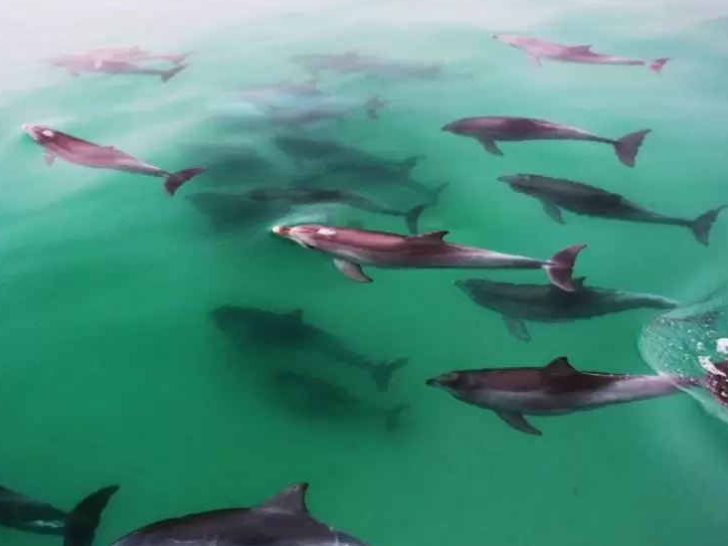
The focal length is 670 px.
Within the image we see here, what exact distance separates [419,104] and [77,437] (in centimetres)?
589

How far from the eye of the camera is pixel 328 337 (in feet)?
18.1

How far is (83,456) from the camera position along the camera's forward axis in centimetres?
479

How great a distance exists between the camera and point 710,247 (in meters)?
6.26

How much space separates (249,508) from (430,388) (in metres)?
1.95

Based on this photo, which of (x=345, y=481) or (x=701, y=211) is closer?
(x=345, y=481)

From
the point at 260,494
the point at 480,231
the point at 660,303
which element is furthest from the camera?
the point at 480,231

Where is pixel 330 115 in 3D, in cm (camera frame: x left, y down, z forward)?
(43, -200, 846)

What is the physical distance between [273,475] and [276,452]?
0.18 m

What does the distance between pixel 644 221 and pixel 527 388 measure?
2531mm

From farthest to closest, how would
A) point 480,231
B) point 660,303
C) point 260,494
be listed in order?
point 480,231, point 660,303, point 260,494

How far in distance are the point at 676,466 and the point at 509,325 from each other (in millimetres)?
1452

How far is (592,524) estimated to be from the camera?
14.6 feet

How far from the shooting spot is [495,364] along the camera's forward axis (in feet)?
17.5

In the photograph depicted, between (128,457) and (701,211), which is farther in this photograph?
(701,211)

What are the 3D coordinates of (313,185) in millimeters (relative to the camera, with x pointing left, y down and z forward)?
(528, -915, 6968)

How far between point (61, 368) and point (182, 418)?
3.97 ft

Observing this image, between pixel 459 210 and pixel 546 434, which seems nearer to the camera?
pixel 546 434

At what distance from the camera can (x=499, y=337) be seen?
5512 millimetres

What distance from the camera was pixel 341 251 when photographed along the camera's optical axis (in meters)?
5.16

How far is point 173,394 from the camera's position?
521cm

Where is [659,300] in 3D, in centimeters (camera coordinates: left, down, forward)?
(-232, 21, 545)

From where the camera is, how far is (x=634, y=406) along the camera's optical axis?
499 centimetres
